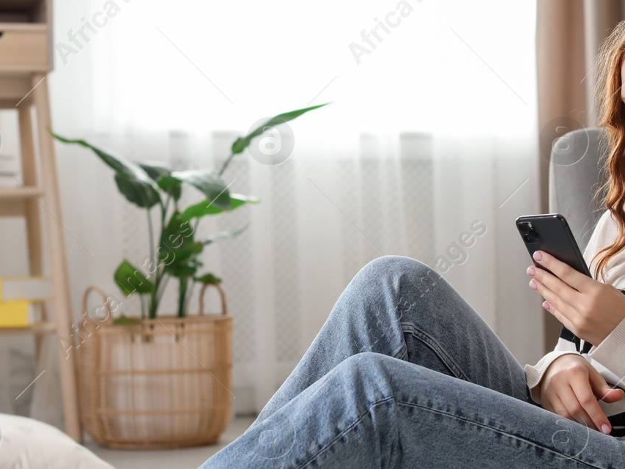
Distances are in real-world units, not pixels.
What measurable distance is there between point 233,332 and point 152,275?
374 mm

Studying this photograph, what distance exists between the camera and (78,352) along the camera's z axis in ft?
7.39

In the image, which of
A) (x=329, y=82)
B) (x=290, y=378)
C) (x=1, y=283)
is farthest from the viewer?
(x=329, y=82)

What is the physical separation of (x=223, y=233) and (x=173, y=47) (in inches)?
19.3

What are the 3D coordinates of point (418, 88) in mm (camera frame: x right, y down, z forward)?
(251, -348, 2571)

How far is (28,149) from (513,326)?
1199mm

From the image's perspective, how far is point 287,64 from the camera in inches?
99.0

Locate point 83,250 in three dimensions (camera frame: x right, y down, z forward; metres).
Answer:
(-0.50, 0.04, 2.44)

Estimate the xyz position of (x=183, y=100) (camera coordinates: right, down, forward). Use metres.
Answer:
(-0.29, -0.30, 2.50)

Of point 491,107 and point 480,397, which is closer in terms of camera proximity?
point 480,397

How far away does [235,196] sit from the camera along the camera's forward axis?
2123 millimetres

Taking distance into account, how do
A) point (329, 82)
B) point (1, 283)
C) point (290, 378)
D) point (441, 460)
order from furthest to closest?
point (329, 82) > point (1, 283) > point (290, 378) > point (441, 460)

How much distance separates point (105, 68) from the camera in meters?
2.47

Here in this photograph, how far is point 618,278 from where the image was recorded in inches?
41.4

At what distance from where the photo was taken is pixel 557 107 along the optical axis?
2.57 metres

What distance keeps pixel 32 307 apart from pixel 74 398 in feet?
0.80

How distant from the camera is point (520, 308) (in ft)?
8.68

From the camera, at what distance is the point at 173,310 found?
250cm

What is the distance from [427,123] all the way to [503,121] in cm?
19

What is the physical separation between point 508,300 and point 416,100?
1.78 feet

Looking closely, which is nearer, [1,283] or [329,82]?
[1,283]

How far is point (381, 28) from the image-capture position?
254 centimetres

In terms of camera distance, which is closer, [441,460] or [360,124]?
[441,460]
